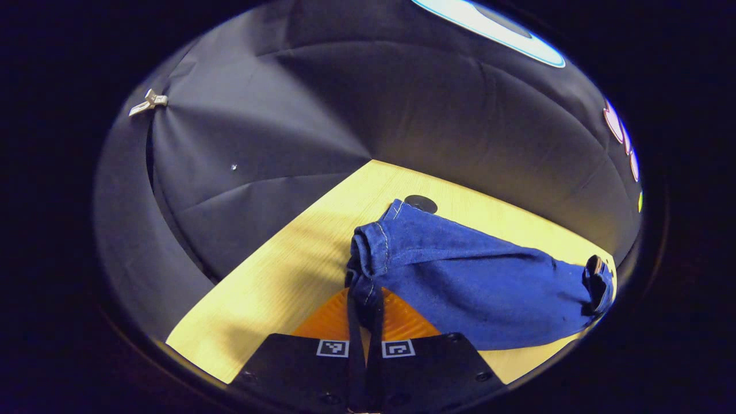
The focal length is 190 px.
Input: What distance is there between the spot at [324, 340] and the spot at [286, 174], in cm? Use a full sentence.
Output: The real-world distance between the spot at [324, 340] and the spot at [286, 174] is approximately 41.2 cm.
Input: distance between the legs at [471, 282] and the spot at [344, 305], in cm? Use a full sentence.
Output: The segment joining the legs at [471, 282] and the spot at [344, 305] has a length of 13.7 cm.
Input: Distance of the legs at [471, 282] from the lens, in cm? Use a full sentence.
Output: The distance between the camera and the legs at [471, 282] comes out to 15.9 cm.
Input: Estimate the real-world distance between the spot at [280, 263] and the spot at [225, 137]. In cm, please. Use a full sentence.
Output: From the spot at [280, 263] to the spot at [225, 137] it is 36.1 cm.
